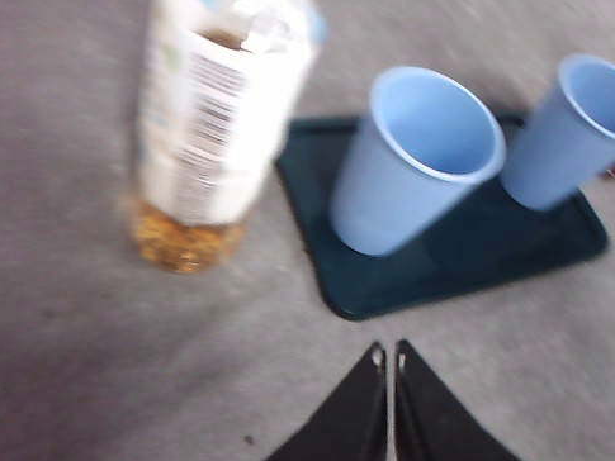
Query: If the blue cup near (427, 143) were knocked straight sideways toward the farther of the photo's left and right edges, which edge would it head for, right or left?
1) right
2) left
Result: 2
Query: If the gripper always grabs whichever remaining object is closest to the camera, would it grab the blue cup later than the bottle near (236, 33)?
1) yes
2) no
Result: 1
Query: If a banner gradually covered the image from the bottom up, which of the bottle near (236, 33) or the blue cup would be hidden first?
1) the blue cup
2) the bottle
Result: 1
Query: Suppose the image is rotated 180 degrees. Which of the blue cup or the bottle near (236, 33) would end up nearer the bottom edge?
1) the blue cup
2) the bottle
Result: 2
Query: Is there more horizontal room between the blue cup and the right edge of the photo than between it and the left edge?
1) no
2) yes
Result: 1
Query: To centre the dark tray near (490, 242) in a zoomed-in view, which direction should the view window pan, right or left?
1) right
2) left
Result: 1
